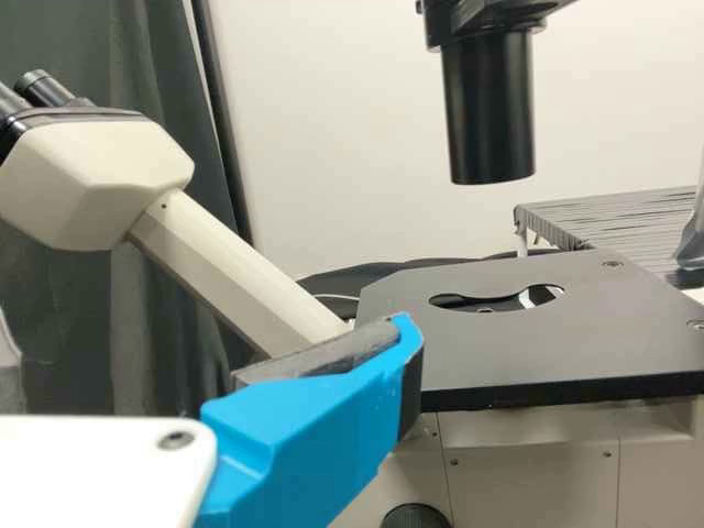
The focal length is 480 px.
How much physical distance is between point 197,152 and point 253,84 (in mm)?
225

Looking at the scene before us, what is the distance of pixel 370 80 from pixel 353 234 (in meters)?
0.389

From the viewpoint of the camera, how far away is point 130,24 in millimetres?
1052

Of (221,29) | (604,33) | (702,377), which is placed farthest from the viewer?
(221,29)

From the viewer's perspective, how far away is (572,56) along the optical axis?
105.7 centimetres

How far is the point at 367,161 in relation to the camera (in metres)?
1.231

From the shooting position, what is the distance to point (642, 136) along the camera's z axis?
1.074 metres

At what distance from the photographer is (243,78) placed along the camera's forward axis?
1.224 metres

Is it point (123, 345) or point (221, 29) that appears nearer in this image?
point (123, 345)

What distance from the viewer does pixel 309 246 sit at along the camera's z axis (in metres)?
1.330

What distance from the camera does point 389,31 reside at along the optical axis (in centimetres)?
113.4

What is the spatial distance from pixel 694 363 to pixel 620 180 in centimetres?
103.6

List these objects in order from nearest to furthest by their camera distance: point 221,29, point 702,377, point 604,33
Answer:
1. point 702,377
2. point 604,33
3. point 221,29

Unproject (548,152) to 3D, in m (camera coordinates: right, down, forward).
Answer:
(0.456, -0.262, 1.126)

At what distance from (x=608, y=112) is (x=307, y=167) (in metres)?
0.716

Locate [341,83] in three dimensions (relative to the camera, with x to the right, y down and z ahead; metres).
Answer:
(-0.026, -0.448, 1.187)

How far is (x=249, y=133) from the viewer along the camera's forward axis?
1265 mm

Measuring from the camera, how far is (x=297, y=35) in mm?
1172

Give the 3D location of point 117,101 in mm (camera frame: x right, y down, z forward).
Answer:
(-499, -347, 1030)

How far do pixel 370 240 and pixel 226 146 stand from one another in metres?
0.450

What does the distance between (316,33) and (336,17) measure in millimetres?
60

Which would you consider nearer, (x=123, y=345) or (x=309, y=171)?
(x=123, y=345)
